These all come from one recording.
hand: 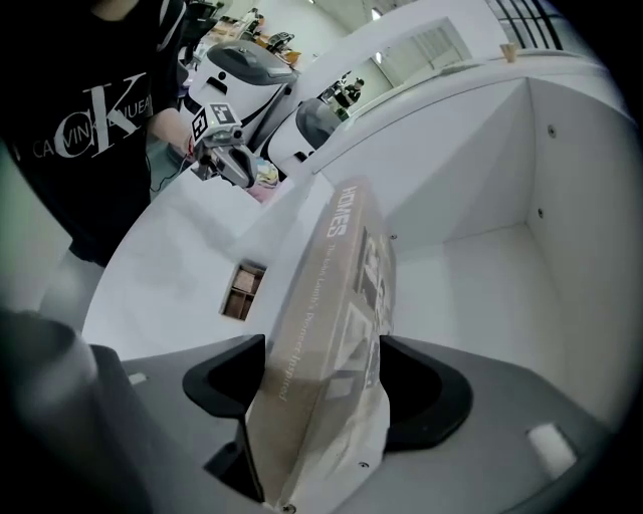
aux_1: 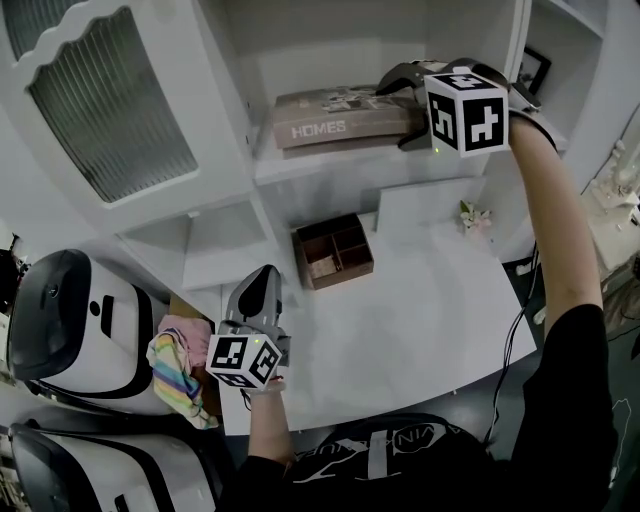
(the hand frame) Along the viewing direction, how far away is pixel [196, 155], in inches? 8.2
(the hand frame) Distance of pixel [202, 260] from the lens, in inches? 17.7
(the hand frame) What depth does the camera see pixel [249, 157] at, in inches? 10.3
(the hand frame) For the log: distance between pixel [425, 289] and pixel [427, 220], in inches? 4.8
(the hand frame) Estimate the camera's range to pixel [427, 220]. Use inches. 8.9
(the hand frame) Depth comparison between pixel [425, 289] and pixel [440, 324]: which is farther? pixel [425, 289]
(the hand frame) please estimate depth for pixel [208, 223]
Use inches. 19.2
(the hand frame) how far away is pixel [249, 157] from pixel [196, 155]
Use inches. 4.2
